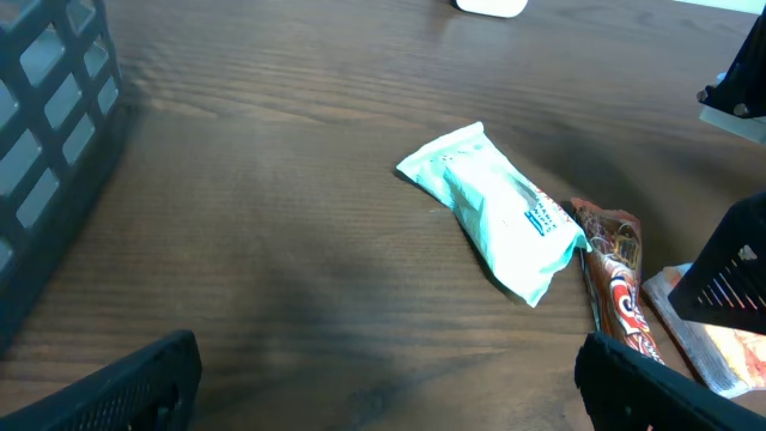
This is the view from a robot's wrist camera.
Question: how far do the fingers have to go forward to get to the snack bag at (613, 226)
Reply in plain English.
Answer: To be level with the snack bag at (613, 226), the gripper must still advance 6.1 inches.

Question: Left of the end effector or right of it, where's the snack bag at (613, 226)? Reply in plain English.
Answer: Compared with the jaws, the snack bag at (613, 226) is off to the right.

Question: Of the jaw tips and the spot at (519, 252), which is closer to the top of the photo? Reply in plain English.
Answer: The spot at (519, 252) is closer to the top edge than the jaw tips.

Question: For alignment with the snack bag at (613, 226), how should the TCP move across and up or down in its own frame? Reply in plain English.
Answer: In the gripper's frame, pointing the fingers straight at the snack bag at (613, 226) calls for a shift of 5.9 inches right and 1.8 inches down.

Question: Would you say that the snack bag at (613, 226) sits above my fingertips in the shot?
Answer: Yes.

